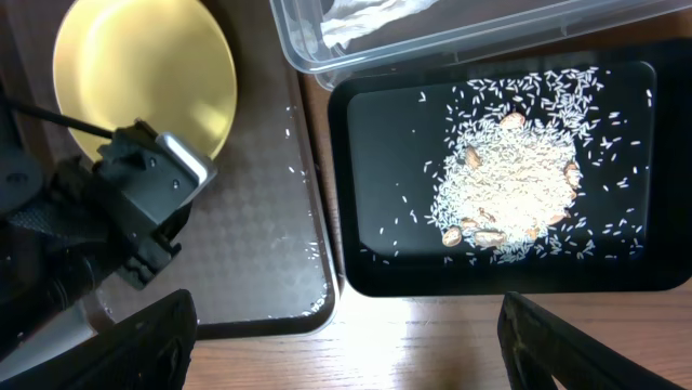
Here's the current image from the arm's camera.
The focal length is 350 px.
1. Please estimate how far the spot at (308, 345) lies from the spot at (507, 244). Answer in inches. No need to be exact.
About 9 inches.
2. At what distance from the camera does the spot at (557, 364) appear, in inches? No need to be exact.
About 3 inches.
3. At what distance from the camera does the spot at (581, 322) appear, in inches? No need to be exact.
About 13 inches.
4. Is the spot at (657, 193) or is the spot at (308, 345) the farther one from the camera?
The spot at (308, 345).
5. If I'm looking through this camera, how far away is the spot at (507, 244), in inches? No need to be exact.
About 13 inches.
